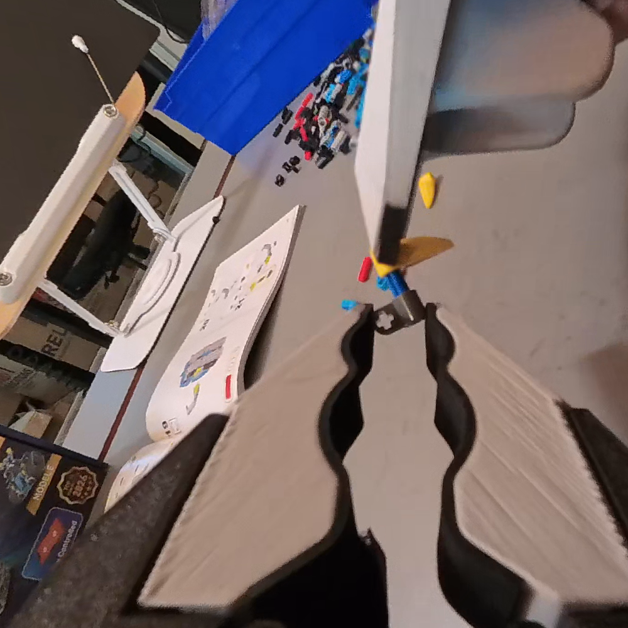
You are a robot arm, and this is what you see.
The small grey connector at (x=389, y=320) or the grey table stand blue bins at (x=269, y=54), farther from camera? The grey table stand blue bins is more distant.
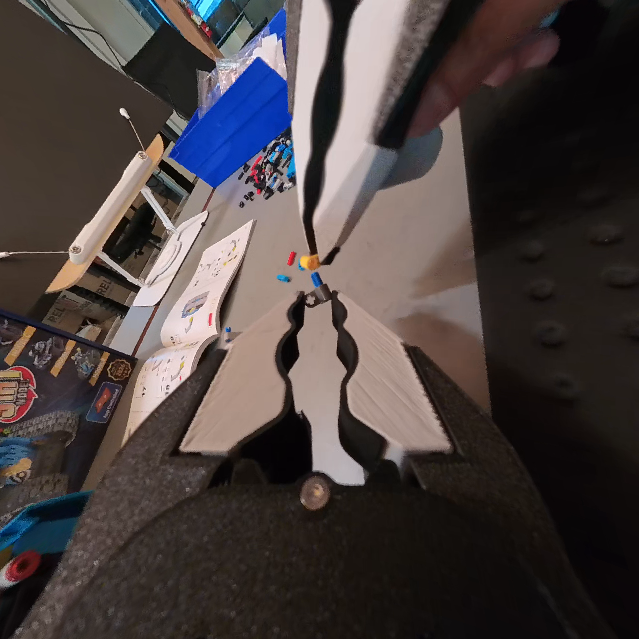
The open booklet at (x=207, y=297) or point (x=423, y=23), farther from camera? The open booklet at (x=207, y=297) is more distant.
